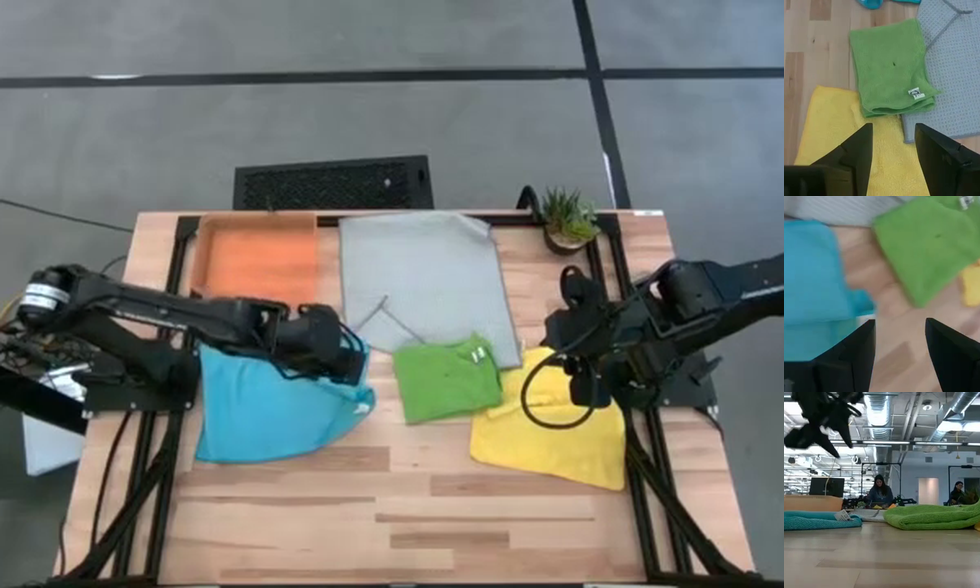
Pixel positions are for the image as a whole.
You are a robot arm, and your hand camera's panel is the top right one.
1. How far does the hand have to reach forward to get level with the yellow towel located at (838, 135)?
approximately 19.4 centimetres
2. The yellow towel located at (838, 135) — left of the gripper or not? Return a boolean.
true
